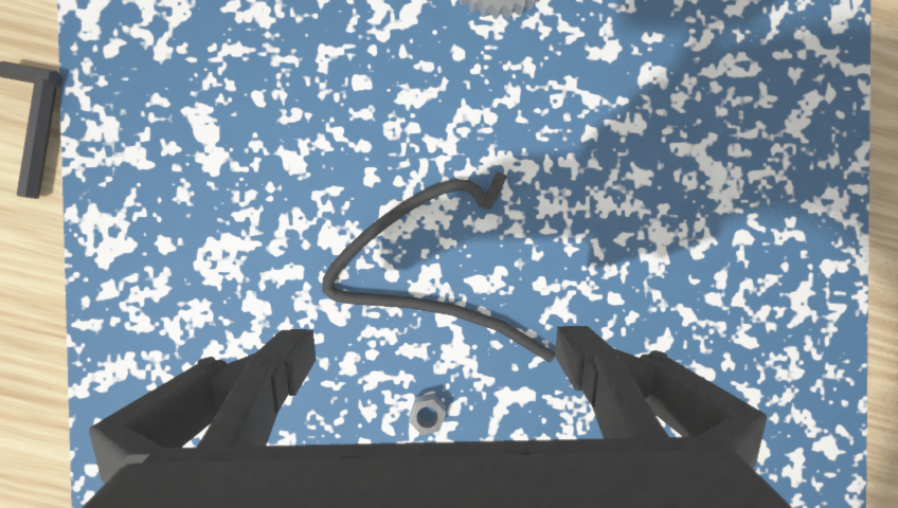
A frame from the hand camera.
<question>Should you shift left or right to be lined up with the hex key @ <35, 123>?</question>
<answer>Left</answer>
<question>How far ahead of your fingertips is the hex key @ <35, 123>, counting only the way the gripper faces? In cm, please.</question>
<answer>6.7 cm</answer>
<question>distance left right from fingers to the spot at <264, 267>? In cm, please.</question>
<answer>Left: 8.5 cm</answer>
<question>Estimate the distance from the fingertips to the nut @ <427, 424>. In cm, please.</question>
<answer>7.4 cm</answer>
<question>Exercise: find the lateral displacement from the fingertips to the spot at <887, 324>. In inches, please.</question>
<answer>Right: 9.5 in</answer>
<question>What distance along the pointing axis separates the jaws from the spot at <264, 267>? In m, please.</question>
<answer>0.060 m</answer>
